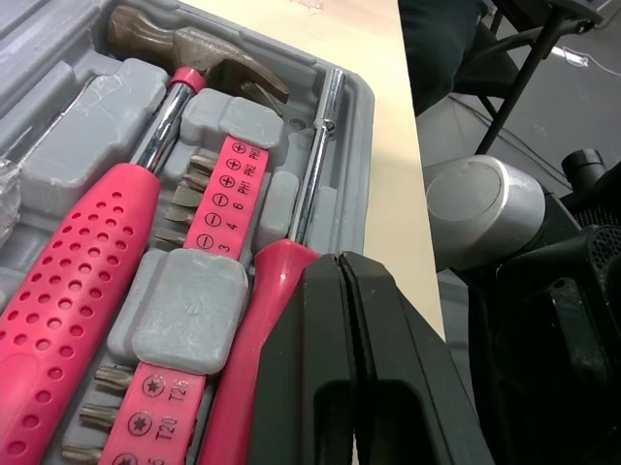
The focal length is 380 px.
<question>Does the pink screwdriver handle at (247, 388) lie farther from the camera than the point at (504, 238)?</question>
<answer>no</answer>
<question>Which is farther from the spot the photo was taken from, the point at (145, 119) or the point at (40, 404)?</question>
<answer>the point at (145, 119)</answer>
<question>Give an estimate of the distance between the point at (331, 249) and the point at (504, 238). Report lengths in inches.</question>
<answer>about 7.4 in</answer>
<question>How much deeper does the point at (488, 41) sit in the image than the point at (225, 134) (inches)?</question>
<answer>about 26.9 in</answer>
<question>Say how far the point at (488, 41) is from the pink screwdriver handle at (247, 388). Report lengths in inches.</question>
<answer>about 36.9 in</answer>
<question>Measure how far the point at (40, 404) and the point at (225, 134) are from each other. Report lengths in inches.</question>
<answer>about 3.5 in</answer>
